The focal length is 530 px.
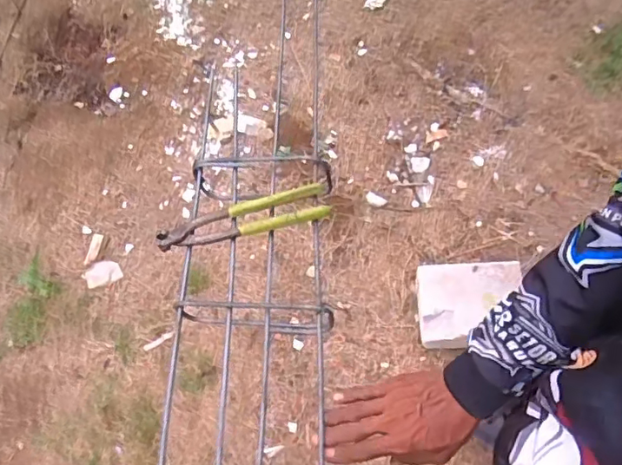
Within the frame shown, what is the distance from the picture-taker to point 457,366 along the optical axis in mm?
537

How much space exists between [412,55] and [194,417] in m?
1.304

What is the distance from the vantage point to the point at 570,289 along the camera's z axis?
43.0 cm

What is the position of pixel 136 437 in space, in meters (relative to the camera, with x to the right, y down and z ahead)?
(-0.438, 0.517, 1.328)

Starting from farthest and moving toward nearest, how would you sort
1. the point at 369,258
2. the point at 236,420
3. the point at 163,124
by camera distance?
the point at 163,124, the point at 369,258, the point at 236,420

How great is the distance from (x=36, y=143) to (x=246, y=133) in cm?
65.7

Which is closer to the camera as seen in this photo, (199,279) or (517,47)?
(199,279)

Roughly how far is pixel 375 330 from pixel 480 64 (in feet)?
3.102

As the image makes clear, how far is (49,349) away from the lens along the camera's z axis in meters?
1.429

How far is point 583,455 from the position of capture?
0.366m

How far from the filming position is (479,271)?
1.346 m

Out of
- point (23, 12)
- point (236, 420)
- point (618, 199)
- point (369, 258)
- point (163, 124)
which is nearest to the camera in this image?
point (618, 199)

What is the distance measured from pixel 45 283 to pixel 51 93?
70.6 cm

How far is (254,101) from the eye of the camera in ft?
5.584

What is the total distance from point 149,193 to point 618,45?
5.197 feet

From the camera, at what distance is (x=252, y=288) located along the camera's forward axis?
1500mm

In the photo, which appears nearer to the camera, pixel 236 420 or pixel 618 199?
pixel 618 199

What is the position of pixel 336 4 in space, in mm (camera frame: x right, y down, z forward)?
(92, -821, 1899)

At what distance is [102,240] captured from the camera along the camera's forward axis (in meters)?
1.554

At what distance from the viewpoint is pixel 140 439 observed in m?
1.327

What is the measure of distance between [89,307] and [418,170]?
1047 millimetres

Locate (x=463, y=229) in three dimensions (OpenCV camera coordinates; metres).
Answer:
(0.439, -0.009, 1.519)

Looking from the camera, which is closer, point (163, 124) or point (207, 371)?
point (207, 371)
